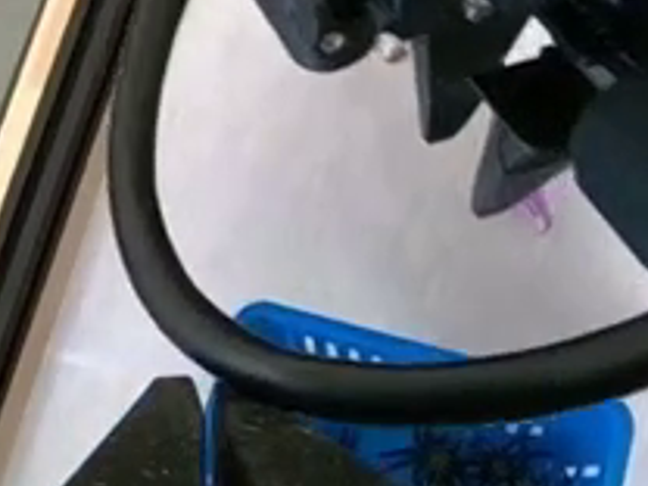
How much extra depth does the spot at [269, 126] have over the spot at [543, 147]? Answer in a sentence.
I'd say 12.2 cm.

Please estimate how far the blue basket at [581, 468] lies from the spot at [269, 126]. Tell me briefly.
16.4 cm

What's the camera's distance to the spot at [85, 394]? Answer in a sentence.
The spot at [85, 394] sits about 36.7 cm away.

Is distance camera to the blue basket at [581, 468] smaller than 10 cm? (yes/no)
No.

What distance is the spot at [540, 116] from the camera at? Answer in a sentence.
It's 25.9 cm away.

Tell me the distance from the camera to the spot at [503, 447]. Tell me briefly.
Around 33.5 cm.

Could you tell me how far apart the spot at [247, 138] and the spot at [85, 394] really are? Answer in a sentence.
They're about 11.4 cm apart.

